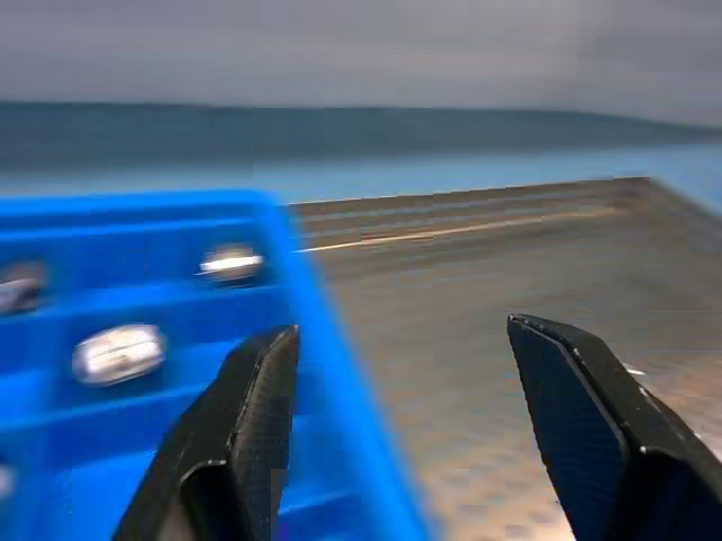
1. From this vantage point, how far off is the spot at (x=274, y=380)?
A: 14.2 centimeters B: 5.0 centimeters C: 8.4 centimeters
C: 8.4 centimeters
2. what is distance of the spot at (x=252, y=349) to the camera
A: 30.0 centimeters B: 4.5 centimeters C: 8.4 centimeters D: 15.9 centimeters
C: 8.4 centimeters
3. Verify: the spot at (x=448, y=357) has smaller depth from the camera than the spot at (x=320, y=374).
A: No B: Yes
A: No
